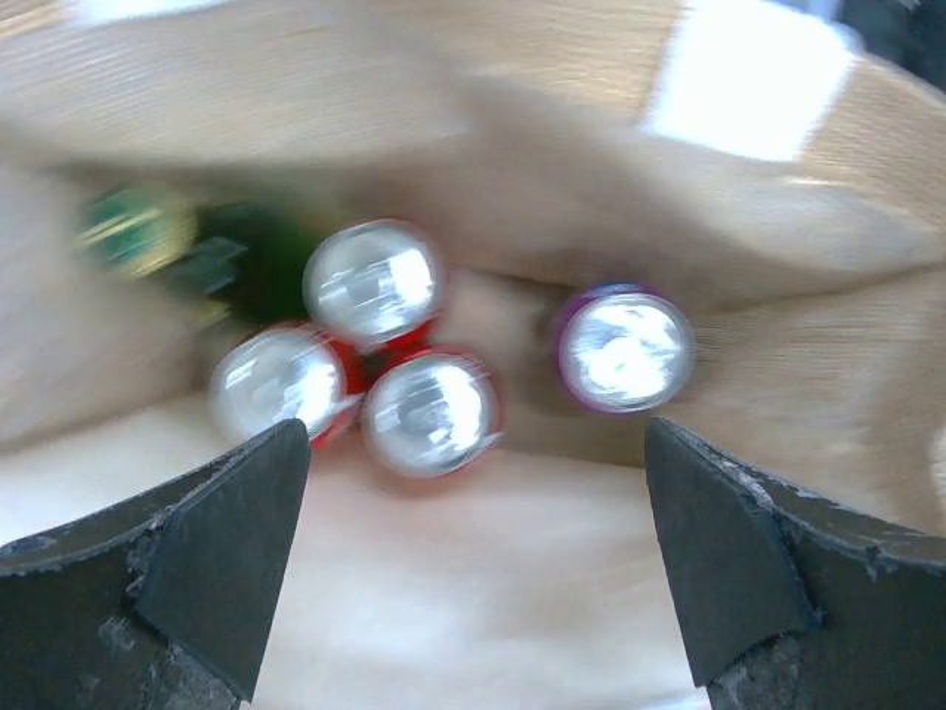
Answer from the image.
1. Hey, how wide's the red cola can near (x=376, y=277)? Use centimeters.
The red cola can near (x=376, y=277): about 6.4 centimeters.
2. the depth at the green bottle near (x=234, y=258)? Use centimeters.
Estimated at 24.2 centimeters.
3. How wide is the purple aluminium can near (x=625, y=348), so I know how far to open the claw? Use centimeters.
Around 6.3 centimeters across.
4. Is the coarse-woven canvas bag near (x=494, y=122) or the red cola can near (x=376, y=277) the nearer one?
The coarse-woven canvas bag is nearer the lens.
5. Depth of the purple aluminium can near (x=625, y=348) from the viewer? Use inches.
10.2 inches or so.
